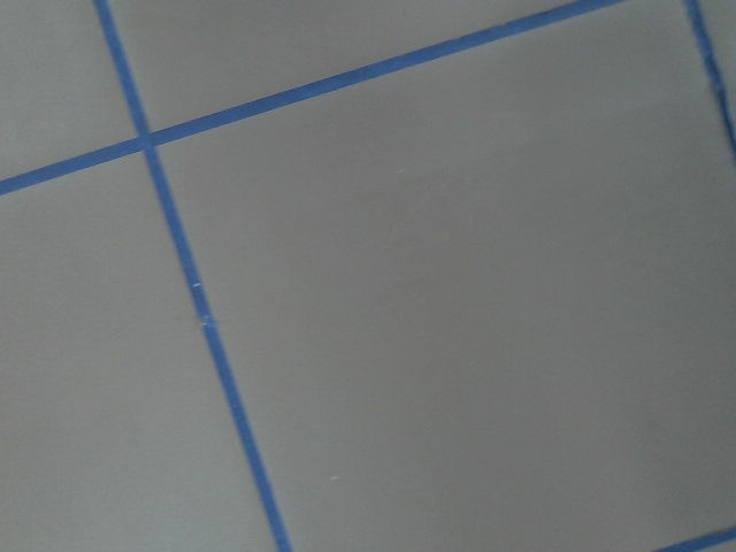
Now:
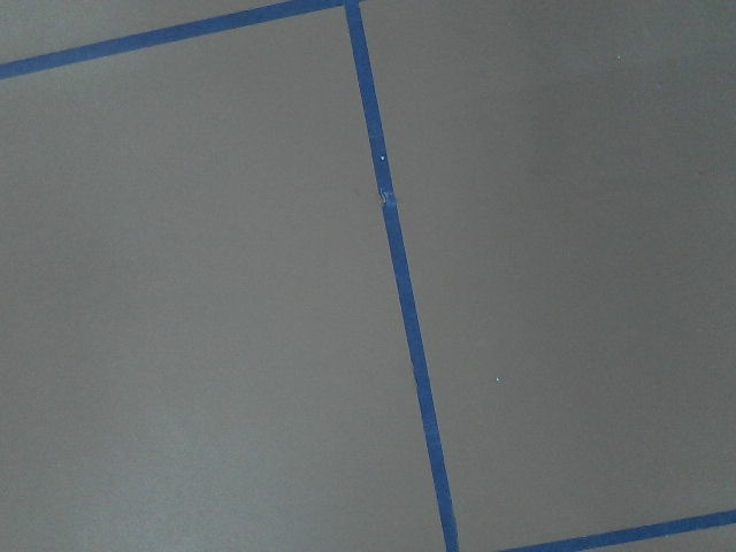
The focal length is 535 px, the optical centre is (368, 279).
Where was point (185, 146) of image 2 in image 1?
[12, 295]
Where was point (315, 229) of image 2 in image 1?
[143, 357]
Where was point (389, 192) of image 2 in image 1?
[207, 315]
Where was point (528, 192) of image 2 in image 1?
[337, 298]
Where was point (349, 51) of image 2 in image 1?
[152, 189]
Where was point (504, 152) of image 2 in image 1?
[309, 264]
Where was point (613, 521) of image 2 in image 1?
out of view
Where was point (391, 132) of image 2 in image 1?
[202, 259]
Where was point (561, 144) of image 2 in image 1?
[361, 250]
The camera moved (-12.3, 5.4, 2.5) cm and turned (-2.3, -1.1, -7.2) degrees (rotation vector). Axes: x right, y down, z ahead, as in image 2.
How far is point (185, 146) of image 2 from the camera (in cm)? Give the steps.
Same point in image 1: (12, 295)
Lens distortion: small
Corrected for the turn = (12, 295) rotated by (2.3, 1.1, 7.2) degrees = (28, 230)
Shift in x = 28 - 185 = -157 px
Pixels from centre = 28 - 368 = -340 px
Depth = (focal length * move right - pixels from centre * move ahead) / shift = (535 * (-12.3) - (-340) * 2.5) / (-157) = (-6580.5 - (-850)) / (-157) = -5730.5 / (-157) = 36.5 cm
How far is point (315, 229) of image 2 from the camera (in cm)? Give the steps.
Same point in image 1: (143, 357)
Lens distortion: small
Corrected for the turn = (143, 357) rotated by (2.3, 1.1, 7.2) degrees = (149, 307)
Shift in x = 149 - 315 = -166 px
Pixels from centre = 149 - 368 = -219 px
Depth = (focal length * move right - pixels from centre * move ahead) / shift = (535 * (-12.3) - (-219) * 2.5) / (-166) = (-6580.5 - (-547.5)) / (-166) = -6033 / (-166) = 36.3 cm
